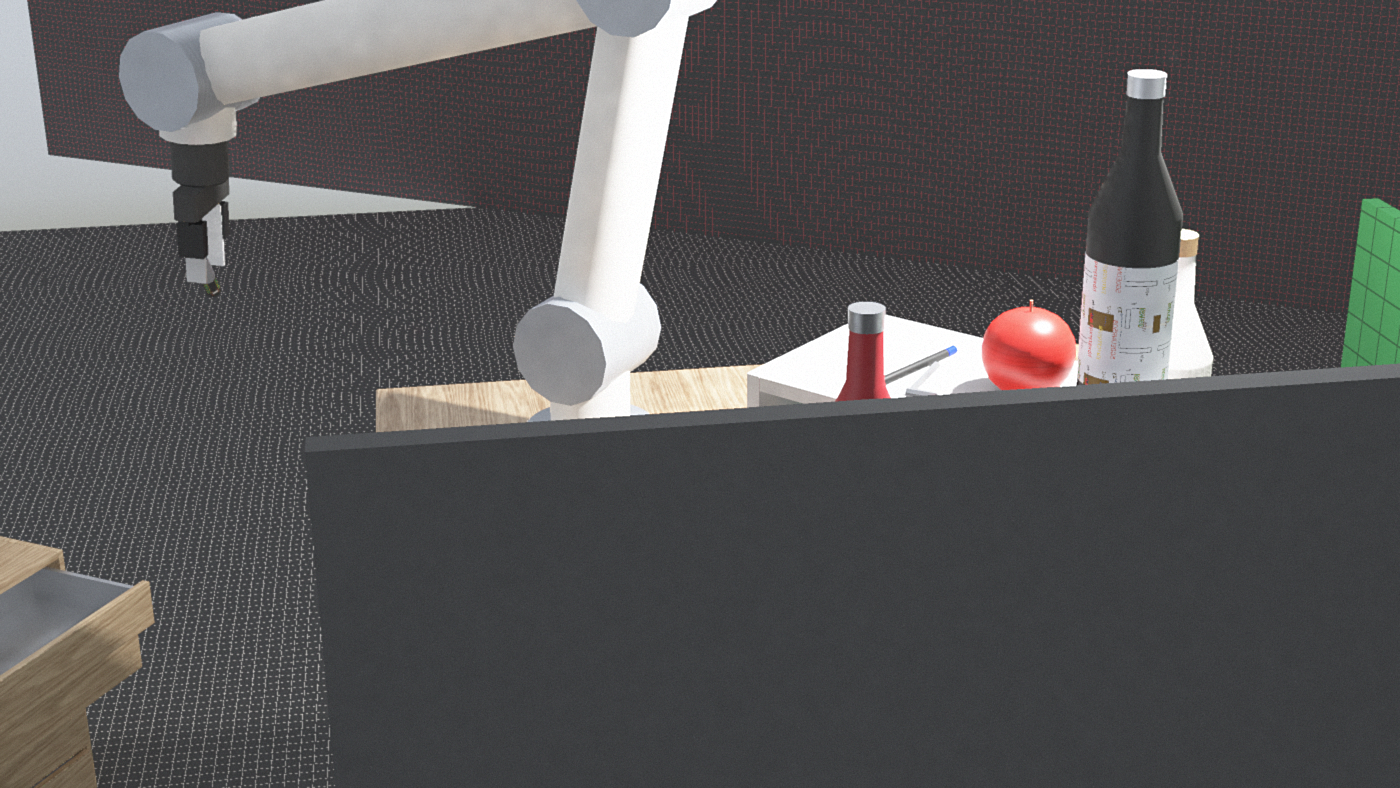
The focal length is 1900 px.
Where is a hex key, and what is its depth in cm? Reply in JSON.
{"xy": [921, 381], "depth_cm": 170.8}
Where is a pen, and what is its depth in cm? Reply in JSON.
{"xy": [920, 364], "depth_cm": 174.4}
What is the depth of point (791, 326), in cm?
507.0
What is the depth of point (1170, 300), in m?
1.568
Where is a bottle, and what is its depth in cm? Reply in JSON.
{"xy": [1132, 252], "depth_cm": 154.0}
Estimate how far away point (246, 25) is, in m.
1.990
